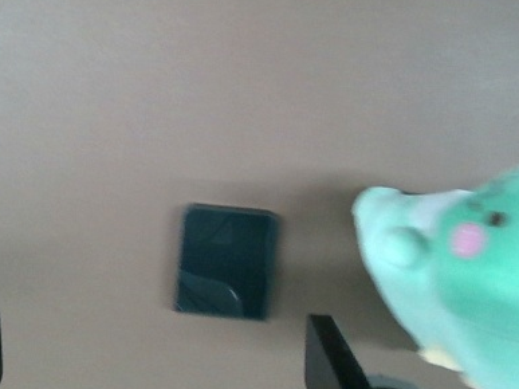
1. What distance lies between the green plush dinosaur located at [511, 270] and the tips of the gripper? (Unit: millimeters) Number only.
169
